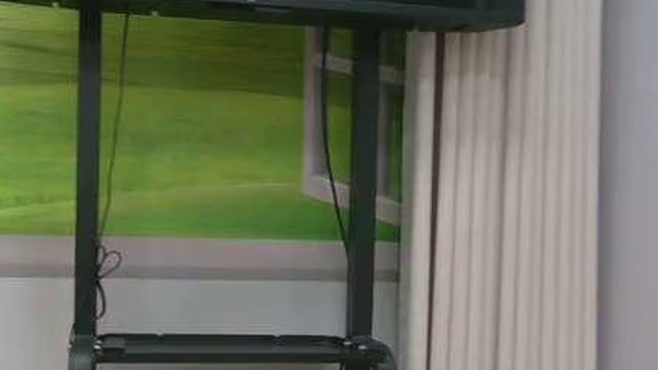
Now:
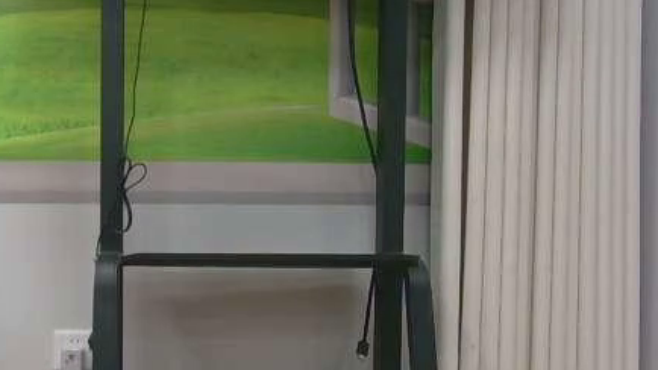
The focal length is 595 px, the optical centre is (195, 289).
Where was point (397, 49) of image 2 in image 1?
[369, 137]
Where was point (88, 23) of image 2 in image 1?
[64, 98]
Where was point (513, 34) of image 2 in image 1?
[479, 126]
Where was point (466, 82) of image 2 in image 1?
[434, 171]
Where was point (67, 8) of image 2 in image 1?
[43, 83]
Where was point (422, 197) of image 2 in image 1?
[391, 274]
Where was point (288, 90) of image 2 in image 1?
[262, 168]
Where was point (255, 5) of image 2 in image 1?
[231, 84]
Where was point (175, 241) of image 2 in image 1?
[148, 316]
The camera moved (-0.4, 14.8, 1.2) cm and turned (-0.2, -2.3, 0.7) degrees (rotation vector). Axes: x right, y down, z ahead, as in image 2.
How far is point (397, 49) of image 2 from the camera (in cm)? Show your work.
Match in image 1: (369, 137)
Lens distortion: small
Corrected for the turn = (369, 137) rotated by (0.2, 2.3, -0.7) degrees = (394, 131)
Shift in y = 131 - 49 = 82 px
Pixels from centre = 131 - 289 = -158 px
Depth = (focal length * move down - pixels from centre * move ahead) / shift = (595 * 14.8 - (-158) * 1.2) / 82 = (8806 - (-189.6)) / 82 = 8995.6 / 82 = 109.7 cm
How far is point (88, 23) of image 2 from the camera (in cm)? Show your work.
Match in image 1: (64, 98)
Lens distortion: small
Corrected for the turn = (64, 98) rotated by (0.2, 2.3, -0.7) degrees = (86, 99)
Shift in y = 99 - 23 = 76 px
Pixels from centre = 99 - 289 = -190 px
Depth = (focal length * move down - pixels from centre * move ahead) / shift = (595 * 14.8 - (-190) * 1.2) / 76 = (8806 - (-228)) / 76 = 9034 / 76 = 118.9 cm
